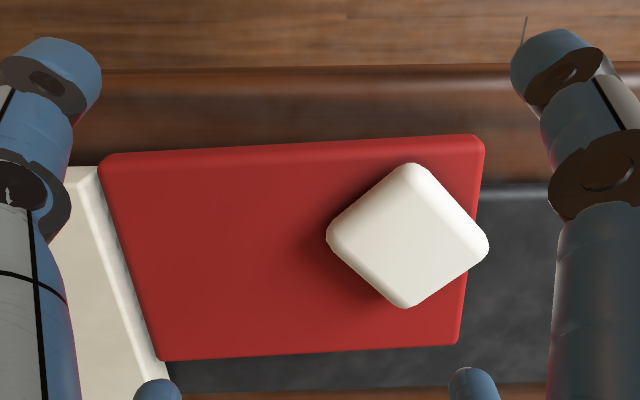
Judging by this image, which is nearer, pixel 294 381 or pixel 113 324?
pixel 113 324

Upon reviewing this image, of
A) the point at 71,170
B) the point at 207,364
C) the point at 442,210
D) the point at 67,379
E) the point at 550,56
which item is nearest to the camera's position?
the point at 67,379

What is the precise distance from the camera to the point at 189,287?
0.34m

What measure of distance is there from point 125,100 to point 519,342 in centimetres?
42.7

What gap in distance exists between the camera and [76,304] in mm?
334

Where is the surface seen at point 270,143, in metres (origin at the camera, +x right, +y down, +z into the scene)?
(-0.040, -0.046, 0.341)

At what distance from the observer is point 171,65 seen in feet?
3.47

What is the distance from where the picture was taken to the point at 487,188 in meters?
0.35

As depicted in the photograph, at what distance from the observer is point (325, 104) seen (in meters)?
0.33

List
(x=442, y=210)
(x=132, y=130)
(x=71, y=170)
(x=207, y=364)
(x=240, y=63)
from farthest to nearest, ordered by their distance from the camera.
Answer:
(x=240, y=63) > (x=207, y=364) > (x=132, y=130) > (x=71, y=170) > (x=442, y=210)

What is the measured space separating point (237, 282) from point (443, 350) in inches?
8.93

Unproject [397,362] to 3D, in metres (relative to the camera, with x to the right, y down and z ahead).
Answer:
(0.080, 0.167, 0.432)

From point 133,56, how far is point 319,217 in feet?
3.08

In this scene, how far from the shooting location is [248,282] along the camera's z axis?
1.126 ft

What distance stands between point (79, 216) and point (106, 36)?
2.965 ft

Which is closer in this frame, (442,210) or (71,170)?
(442,210)

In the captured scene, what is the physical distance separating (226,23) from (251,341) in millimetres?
863

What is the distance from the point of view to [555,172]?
7.0 centimetres

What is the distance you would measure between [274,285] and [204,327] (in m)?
0.08

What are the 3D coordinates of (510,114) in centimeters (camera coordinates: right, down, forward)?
(15.3, -6.8, 33.6)

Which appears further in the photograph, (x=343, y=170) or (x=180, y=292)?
(x=180, y=292)

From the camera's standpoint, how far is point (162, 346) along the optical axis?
0.37 meters

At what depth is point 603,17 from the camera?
1.04 m
